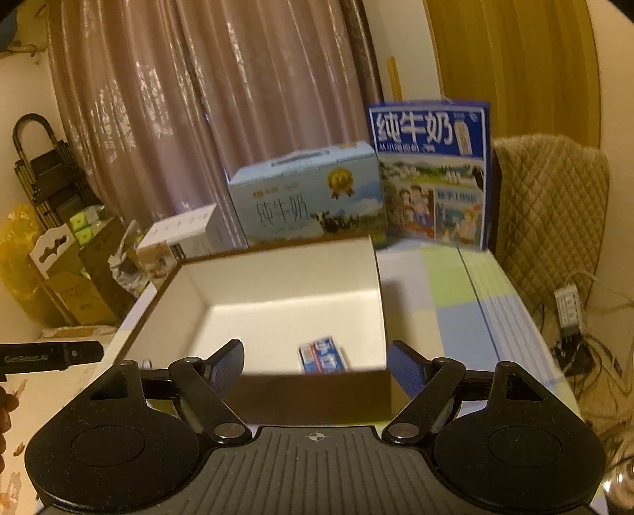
Estimate the true distance between the spot at (386,248) and the spot at (501,344). I need it in cm. Digits only. 31.7
Does the gap between the lens and the spot at (262,273) exceed 100 cm? (yes/no) no
Tell me the depth offset from the spot at (501,344) to the spot at (226,244). I need it in cm. Digits only. 30.7
Work out how far the spot at (346,214) is from the camera's viewpoint. I need it in cm. Digits only. 54.8
What's the camera-distance offset of the spot at (386,248) beyond the spot at (480,278)? I need it in cm. Digits only. 13.5
Looking at this photo, what's the depth of the spot at (467,249)? I need it in cm. Digits only. 53.9
I need the actual distance from the spot at (480,278) to the spot at (467,249), not the on-screen one. I need it in cm. Digits only. 9.1
